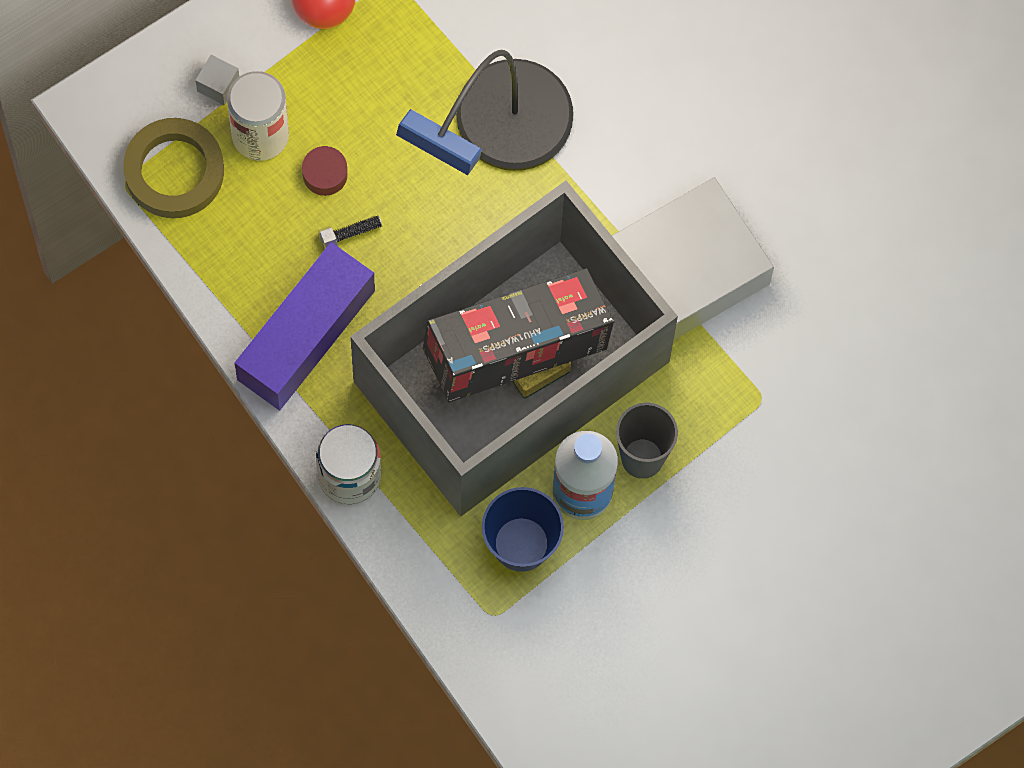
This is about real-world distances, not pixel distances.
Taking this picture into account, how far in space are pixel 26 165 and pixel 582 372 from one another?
0.883 metres

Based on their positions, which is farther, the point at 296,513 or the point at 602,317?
the point at 296,513

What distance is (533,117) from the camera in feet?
15.646

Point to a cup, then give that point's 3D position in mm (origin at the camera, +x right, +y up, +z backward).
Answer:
(645, 438), at (151, -62, -4669)

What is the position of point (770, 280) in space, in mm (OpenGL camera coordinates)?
(295, 118, -4718)

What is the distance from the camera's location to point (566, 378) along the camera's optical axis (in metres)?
4.693

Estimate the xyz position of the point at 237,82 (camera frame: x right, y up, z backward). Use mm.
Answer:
(-310, 340, -4664)

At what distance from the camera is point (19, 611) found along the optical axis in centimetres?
547.9

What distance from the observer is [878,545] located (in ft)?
15.244

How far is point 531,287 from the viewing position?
4.578 metres

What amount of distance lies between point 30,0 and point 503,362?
0.718m

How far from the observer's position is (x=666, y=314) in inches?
178.82

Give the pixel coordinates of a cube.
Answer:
(216, 79)

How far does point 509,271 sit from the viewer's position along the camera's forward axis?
4.702m

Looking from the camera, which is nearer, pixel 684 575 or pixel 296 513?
pixel 684 575

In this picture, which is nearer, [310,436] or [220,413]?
[310,436]

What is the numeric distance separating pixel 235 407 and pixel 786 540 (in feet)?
3.787

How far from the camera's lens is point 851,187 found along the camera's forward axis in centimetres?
477.1

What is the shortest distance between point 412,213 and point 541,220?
0.202 metres
